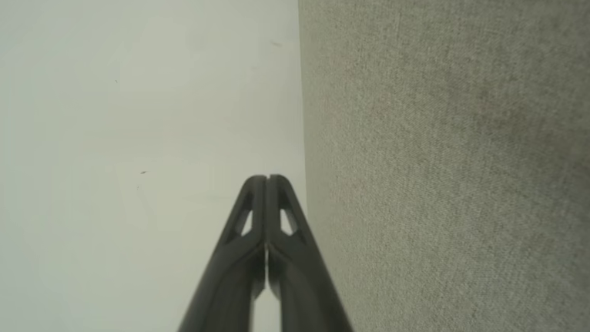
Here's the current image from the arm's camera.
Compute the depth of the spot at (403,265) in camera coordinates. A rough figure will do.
From the viewpoint of this photo, the spot at (403,265) is 21 cm away.

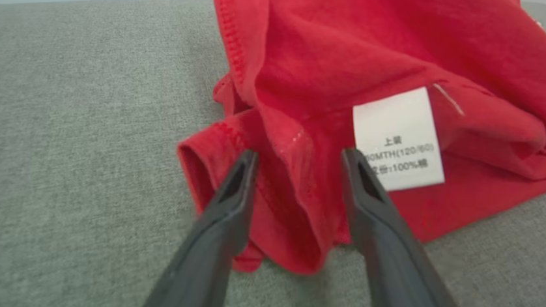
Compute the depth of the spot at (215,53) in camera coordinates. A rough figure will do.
From the viewpoint of this photo, the spot at (215,53) is 21 cm away.

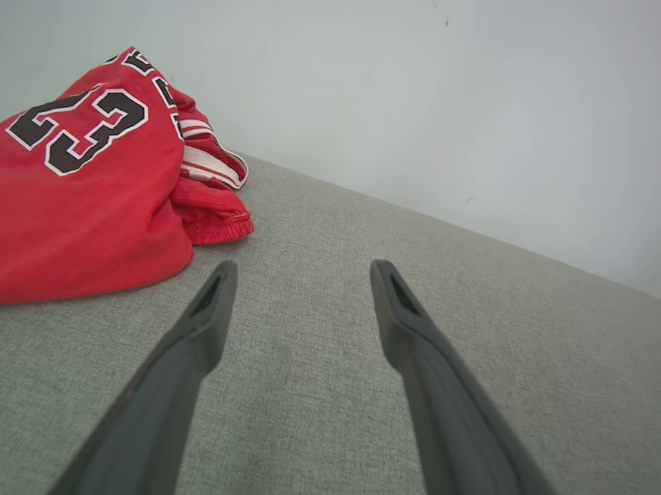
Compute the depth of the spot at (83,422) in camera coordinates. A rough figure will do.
From the viewpoint of this photo, the spot at (83,422) is 14 cm away.

